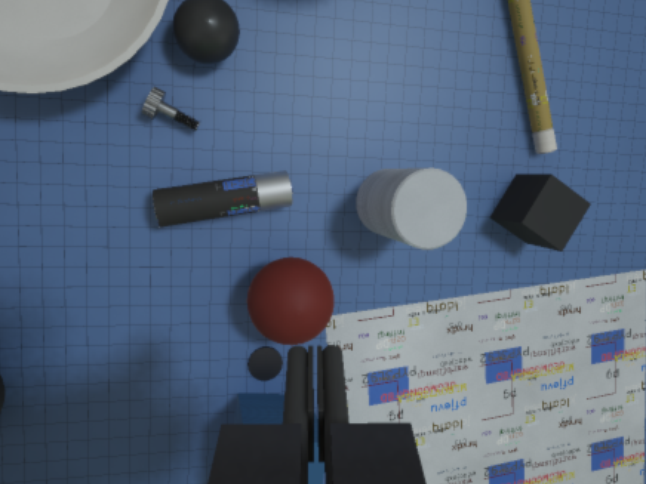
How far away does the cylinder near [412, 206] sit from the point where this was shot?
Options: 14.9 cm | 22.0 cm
22.0 cm
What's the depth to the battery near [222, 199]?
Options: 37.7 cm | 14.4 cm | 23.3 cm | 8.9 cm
23.3 cm
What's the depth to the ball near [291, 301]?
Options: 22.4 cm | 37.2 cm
22.4 cm
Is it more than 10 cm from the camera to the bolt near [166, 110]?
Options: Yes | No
Yes
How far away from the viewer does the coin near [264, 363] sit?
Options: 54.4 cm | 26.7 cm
26.7 cm
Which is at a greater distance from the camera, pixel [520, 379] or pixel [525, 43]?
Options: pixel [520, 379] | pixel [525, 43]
pixel [520, 379]
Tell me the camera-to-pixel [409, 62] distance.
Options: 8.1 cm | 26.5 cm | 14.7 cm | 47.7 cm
26.5 cm
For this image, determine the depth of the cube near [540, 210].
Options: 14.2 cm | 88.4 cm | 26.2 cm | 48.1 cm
26.2 cm
